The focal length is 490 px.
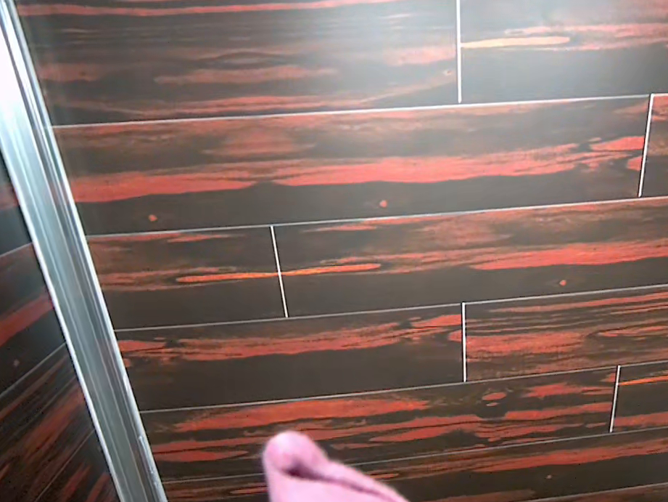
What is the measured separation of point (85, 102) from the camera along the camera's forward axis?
55.9 cm

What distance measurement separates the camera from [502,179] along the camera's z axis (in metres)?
0.536

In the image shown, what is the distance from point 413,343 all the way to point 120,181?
36.2 cm

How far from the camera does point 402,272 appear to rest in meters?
0.573

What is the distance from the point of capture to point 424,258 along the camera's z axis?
1.858ft

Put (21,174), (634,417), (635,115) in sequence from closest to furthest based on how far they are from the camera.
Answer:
(635,115) < (21,174) < (634,417)

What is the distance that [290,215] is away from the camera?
22.33 inches

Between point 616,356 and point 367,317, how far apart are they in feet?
1.116

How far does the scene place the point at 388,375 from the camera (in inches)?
24.07

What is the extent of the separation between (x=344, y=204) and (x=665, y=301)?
1.402ft

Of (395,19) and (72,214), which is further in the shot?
(72,214)

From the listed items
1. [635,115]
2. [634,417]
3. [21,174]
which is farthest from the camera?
[634,417]

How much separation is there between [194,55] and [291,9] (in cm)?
10.5

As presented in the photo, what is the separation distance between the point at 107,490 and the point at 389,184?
50.0 cm

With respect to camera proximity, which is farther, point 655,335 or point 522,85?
point 655,335

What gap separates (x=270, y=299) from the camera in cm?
59.4

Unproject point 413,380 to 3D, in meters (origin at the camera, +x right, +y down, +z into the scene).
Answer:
(0.105, 0.158, 0.611)

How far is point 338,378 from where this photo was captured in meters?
0.617

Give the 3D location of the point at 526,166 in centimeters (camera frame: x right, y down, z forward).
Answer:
(21.8, -8.9, 53.0)

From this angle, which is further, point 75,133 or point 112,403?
point 112,403

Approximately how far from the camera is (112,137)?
0.565 m

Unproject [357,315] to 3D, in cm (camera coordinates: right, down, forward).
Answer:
(3.3, 7.5, 59.2)

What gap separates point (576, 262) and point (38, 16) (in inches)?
23.68
